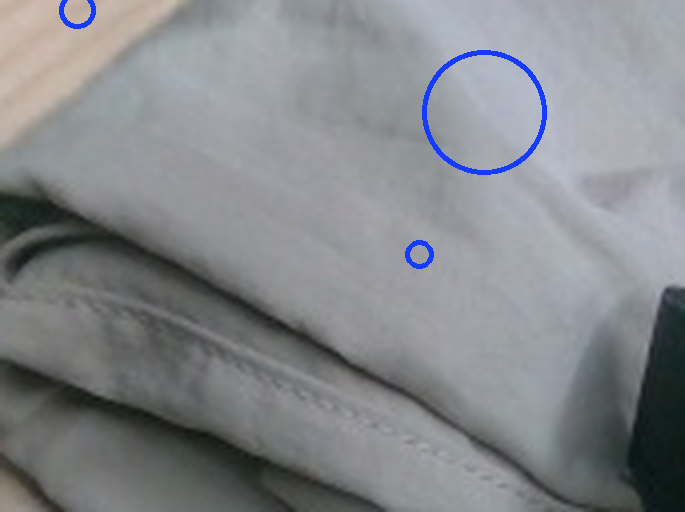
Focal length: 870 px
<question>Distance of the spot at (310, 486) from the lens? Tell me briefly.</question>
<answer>Looks like 8.7cm.</answer>
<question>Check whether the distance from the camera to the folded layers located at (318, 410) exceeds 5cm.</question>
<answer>yes</answer>
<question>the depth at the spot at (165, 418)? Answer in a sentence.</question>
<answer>It's about 8.7cm away.</answer>
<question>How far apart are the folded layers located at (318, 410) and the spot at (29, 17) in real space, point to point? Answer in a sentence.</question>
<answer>They're about 8.7cm apart.</answer>
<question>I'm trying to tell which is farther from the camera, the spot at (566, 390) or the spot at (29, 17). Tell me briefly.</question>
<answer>the spot at (29, 17)</answer>
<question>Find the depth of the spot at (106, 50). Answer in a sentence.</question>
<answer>It's roughly 13.6cm from the lens.</answer>
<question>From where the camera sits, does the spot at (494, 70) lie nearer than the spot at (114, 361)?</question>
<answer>no</answer>
